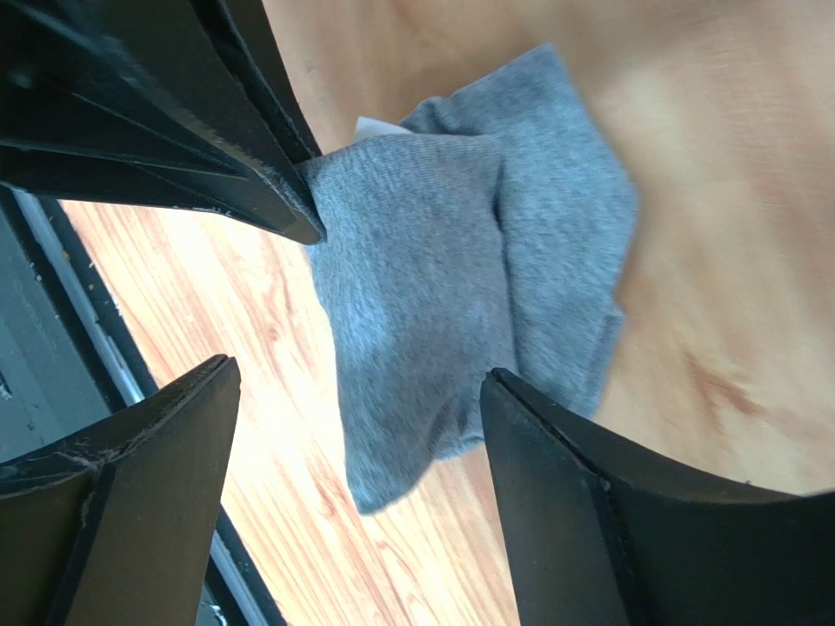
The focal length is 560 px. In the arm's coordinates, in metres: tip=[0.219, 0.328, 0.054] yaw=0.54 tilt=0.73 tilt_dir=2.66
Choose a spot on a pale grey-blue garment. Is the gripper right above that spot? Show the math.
Pale grey-blue garment: pixel (477, 209)
Spot straight below the gripper: (357, 375)
Gap right in the image ≈ 0.027 m
Gap up in the image ≈ 0.042 m
Image right, in the arm's axes = (cos(yaw), sin(yaw)) = (cos(0.54), sin(0.54)) = (0.858, 0.514)
Image up, in the arm's axes = (-sin(yaw), cos(yaw)) = (-0.514, 0.858)
Move = gap right × image right + gap up × image up = 0.027 × (0.858, 0.514) + 0.042 × (-0.514, 0.858) = (0.002, 0.050) m
Target = tip + move = (0.219, 0.328) + (0.002, 0.050) = (0.221, 0.378) m
Length of the move = √(0.002² + 0.050²) = 0.050 m
Lined up (within 0.02 m)? 0.050 ≥ 0.02, so no
